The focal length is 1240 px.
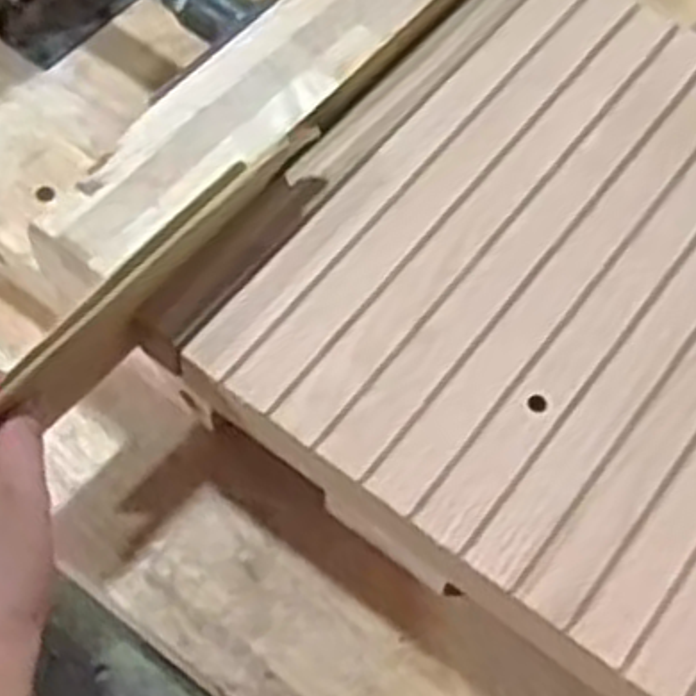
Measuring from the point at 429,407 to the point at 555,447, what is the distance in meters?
0.056

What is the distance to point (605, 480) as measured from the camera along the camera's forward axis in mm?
518

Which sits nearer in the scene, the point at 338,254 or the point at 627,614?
the point at 627,614

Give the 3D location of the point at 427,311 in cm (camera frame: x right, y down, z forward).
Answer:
(3.6, -1.6, 55.4)

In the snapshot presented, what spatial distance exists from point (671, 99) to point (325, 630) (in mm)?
312

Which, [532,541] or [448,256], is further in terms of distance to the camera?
[448,256]

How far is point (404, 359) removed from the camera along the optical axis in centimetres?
53.9

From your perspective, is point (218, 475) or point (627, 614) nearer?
point (627, 614)

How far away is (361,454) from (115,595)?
0.132 m

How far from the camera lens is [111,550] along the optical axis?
56.7cm

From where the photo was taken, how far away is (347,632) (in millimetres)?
551

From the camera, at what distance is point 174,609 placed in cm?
55.1

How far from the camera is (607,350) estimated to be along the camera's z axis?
55.2 centimetres

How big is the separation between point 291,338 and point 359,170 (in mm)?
99

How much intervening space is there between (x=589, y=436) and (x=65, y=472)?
0.243 meters

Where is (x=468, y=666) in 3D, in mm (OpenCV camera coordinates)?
(53, 139, 551)

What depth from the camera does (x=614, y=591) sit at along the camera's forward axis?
0.493 meters

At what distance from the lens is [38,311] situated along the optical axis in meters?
0.624

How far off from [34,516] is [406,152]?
25.6 cm

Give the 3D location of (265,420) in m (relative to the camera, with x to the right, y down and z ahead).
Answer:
(-0.035, 0.031, 0.528)

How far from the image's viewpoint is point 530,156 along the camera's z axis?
23.89 inches
